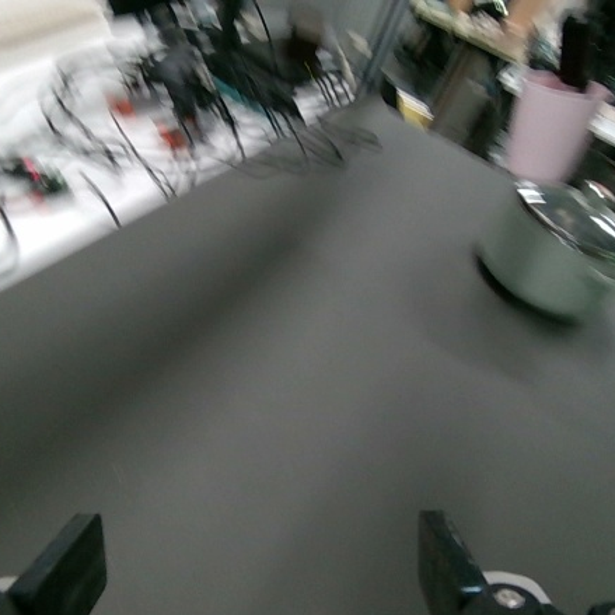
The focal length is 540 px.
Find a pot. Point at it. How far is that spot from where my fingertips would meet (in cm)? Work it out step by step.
Where the fingertips would meet: pixel (263, 547), depth ≈ 16.4 cm
Pot: pixel (559, 251), depth ≈ 83.7 cm
Forward = object depth - fingertip depth = 83.7 - 16.4 = 67.3 cm
Right of the fingertips ≈ 41.7 cm
Down from the fingertips ≈ -20.3 cm
Total distance = sqrt(forward^2 + right^2 + down^2) = sqrt(67.3^2 + 41.7^2 + (-20.3)^2) = 81.7 cm
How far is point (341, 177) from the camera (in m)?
1.027
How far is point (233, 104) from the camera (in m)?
1.041
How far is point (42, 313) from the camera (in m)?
0.577
